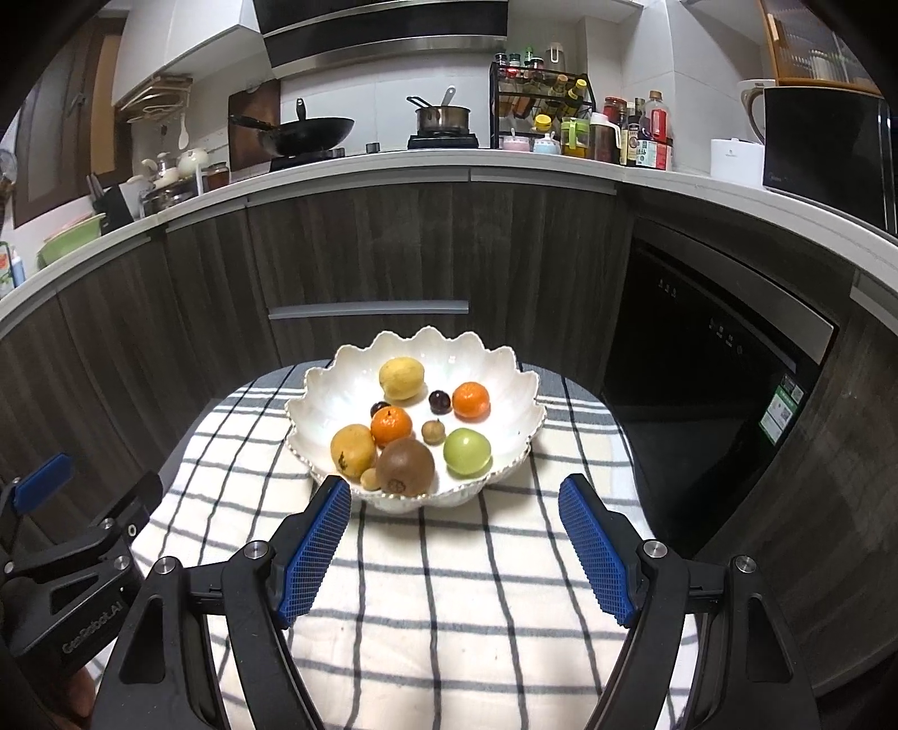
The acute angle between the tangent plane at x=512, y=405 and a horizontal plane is 56°.
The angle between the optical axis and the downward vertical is 58°.
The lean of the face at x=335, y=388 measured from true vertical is 36°.
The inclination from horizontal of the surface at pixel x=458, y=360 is 50°.
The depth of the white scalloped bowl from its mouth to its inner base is 6.1 cm.
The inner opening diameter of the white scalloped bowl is 27.2 cm.
